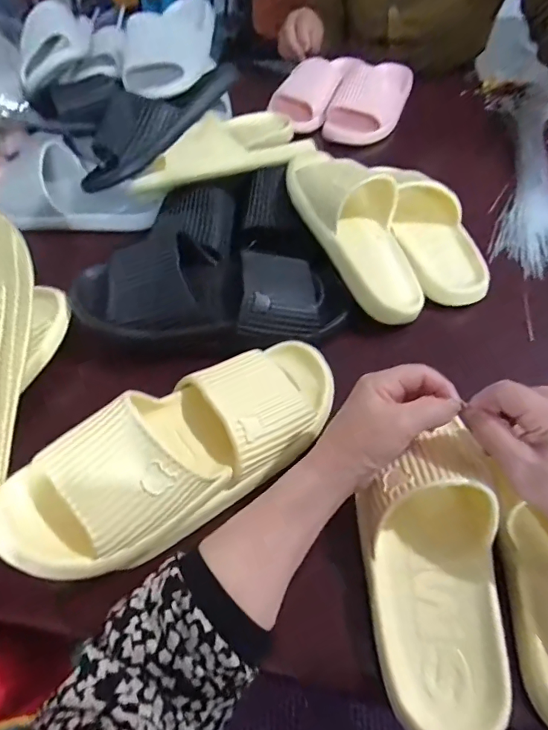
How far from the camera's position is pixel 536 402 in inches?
12.71

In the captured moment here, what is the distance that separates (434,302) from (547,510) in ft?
0.940

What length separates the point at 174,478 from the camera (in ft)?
1.132

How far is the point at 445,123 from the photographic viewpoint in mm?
885

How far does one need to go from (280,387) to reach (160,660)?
9.03 inches

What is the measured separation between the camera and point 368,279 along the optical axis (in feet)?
1.638

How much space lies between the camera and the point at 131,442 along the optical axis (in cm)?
34.0

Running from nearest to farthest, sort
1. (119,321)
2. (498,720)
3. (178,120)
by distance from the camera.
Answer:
(498,720) → (119,321) → (178,120)

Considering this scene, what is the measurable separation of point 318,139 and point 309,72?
0.137 metres

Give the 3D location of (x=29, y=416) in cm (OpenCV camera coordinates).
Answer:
(-29.7, 6.3, 57.0)

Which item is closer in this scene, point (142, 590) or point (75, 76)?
point (142, 590)

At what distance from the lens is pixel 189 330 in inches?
18.96

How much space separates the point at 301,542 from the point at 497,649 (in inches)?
5.87

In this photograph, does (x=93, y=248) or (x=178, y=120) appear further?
(x=93, y=248)

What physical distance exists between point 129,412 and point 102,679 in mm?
165

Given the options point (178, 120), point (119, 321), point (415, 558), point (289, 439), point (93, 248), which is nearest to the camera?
point (415, 558)

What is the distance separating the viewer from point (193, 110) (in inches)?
24.97

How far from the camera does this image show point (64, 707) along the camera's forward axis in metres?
0.267

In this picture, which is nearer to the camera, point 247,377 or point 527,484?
point 527,484

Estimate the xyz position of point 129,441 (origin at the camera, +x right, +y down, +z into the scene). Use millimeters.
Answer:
(-105, 56, 340)

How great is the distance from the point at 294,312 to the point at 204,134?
263 millimetres

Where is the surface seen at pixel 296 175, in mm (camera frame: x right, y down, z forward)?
(26, -228, 563)

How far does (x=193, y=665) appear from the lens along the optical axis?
28.5cm
